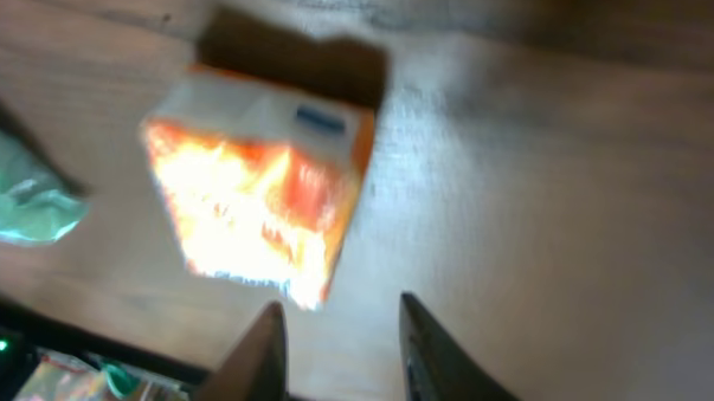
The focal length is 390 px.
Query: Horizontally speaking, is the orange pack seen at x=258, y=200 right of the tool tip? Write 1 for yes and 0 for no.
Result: 0
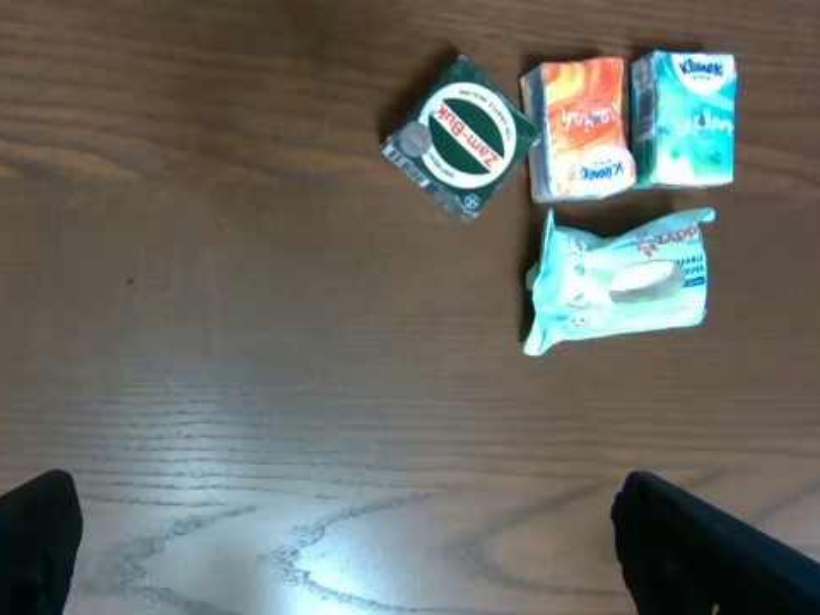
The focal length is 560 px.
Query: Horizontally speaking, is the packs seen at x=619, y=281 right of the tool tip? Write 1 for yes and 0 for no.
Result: 1
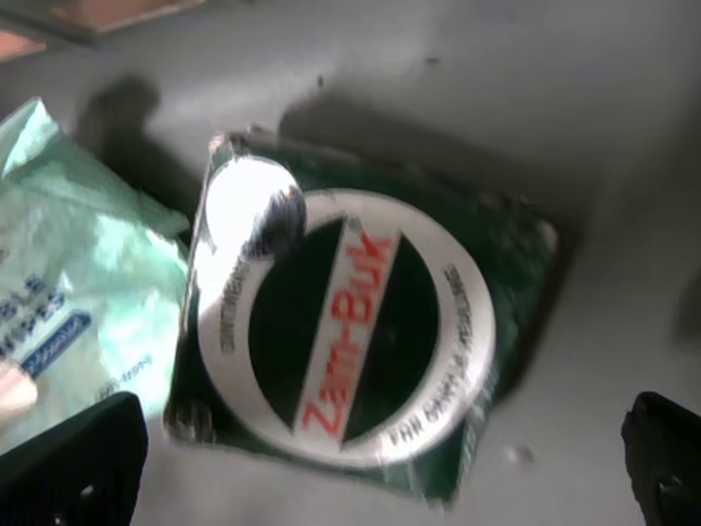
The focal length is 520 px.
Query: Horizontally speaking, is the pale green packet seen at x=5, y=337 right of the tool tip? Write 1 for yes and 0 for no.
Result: 0
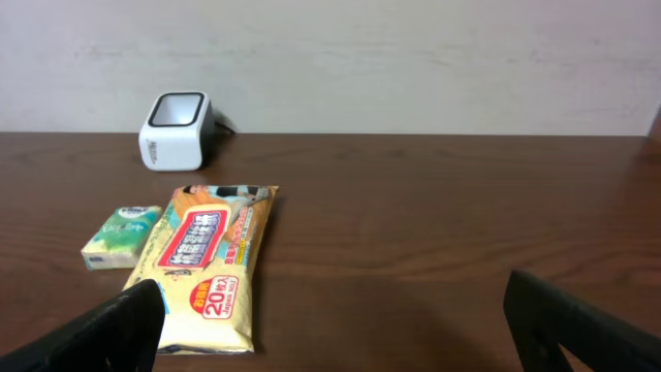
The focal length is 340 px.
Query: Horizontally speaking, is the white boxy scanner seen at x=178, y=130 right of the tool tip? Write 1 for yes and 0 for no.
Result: 0
